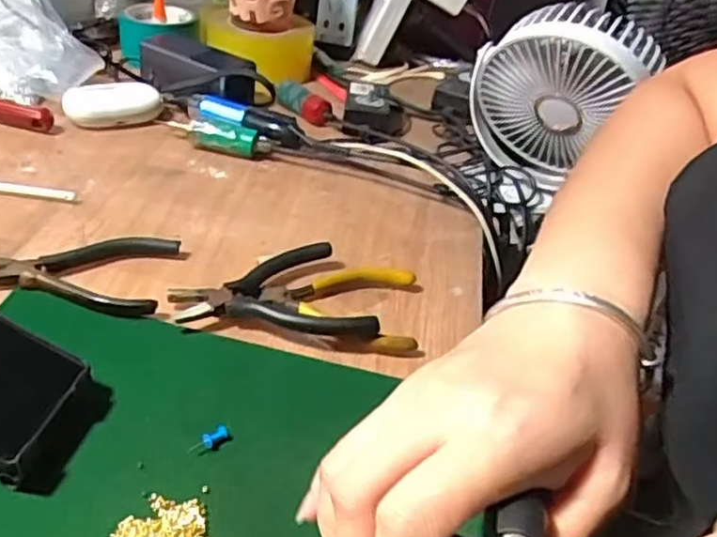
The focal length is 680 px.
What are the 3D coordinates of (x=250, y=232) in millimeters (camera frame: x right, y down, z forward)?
(-85, -28, 525)

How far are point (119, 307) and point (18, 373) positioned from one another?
0.092 meters

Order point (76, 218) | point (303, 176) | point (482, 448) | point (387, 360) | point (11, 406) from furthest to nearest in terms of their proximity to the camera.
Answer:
point (303, 176) → point (76, 218) → point (387, 360) → point (11, 406) → point (482, 448)

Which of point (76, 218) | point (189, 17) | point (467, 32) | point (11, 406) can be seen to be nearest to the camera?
point (11, 406)

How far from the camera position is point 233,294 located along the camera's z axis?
1.414 feet

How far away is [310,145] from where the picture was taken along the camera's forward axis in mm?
635

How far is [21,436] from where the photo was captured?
310 millimetres

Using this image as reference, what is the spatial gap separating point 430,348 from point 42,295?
0.840 ft

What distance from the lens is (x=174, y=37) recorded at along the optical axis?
728mm

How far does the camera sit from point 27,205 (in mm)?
505

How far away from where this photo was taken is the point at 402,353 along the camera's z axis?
0.438 meters

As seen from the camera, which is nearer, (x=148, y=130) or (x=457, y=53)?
(x=148, y=130)

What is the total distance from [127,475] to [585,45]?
17.50 inches

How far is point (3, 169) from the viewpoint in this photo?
540mm

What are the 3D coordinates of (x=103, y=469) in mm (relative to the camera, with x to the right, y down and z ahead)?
(-128, 101, 326)

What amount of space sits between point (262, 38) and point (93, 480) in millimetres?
581

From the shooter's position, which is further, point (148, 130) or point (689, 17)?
point (689, 17)

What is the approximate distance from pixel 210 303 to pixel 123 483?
13.4 cm

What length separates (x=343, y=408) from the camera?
0.385 m

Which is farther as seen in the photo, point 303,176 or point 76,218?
point 303,176

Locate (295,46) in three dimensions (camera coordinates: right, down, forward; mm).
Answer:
(-76, -262, 814)

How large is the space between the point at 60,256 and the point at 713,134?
376 millimetres

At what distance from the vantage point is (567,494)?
0.678ft
